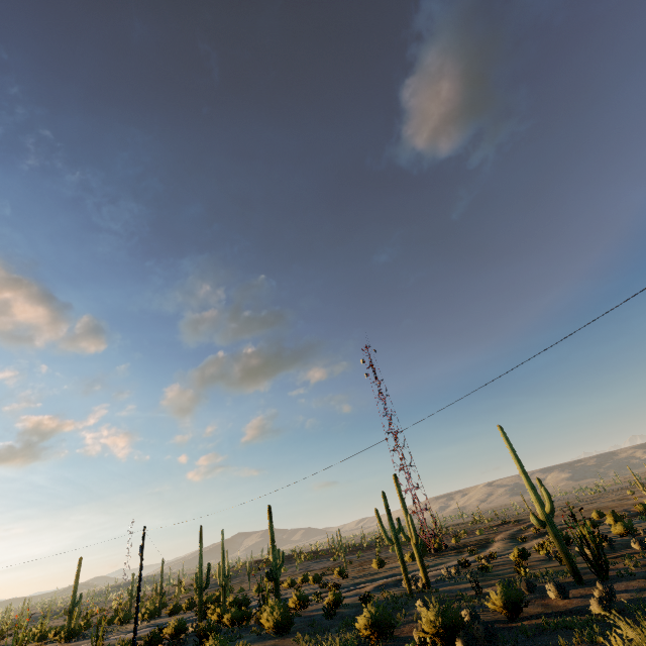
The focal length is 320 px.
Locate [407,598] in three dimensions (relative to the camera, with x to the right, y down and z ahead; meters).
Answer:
(6.97, 22.74, 26.70)

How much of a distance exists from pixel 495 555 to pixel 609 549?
13.9m

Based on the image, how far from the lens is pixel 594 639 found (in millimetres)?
11953

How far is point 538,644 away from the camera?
42.9 feet

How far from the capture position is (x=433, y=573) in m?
38.3

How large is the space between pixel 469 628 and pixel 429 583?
724 inches

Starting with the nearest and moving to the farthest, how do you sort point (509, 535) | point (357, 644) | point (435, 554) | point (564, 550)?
point (357, 644) → point (564, 550) → point (435, 554) → point (509, 535)

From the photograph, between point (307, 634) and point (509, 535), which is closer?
point (307, 634)

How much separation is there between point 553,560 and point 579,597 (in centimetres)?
1695

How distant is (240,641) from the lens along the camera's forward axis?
22766mm

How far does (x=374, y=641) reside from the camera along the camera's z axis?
715 inches

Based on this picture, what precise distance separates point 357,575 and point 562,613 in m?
54.2

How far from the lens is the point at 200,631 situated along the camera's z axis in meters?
26.6

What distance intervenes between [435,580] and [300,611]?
1365 centimetres

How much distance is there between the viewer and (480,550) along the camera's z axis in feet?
200

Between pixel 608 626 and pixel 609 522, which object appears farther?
pixel 609 522

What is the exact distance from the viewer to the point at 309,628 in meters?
24.2

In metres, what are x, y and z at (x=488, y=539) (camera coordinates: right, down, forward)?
(40.52, 53.16, 79.31)

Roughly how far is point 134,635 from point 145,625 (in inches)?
1301

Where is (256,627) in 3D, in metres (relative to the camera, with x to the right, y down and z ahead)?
(-5.81, 26.75, 28.39)

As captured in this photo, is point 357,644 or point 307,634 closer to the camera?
point 357,644

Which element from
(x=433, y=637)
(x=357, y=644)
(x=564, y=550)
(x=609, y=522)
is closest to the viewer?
(x=433, y=637)

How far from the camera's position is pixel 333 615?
85.3 feet
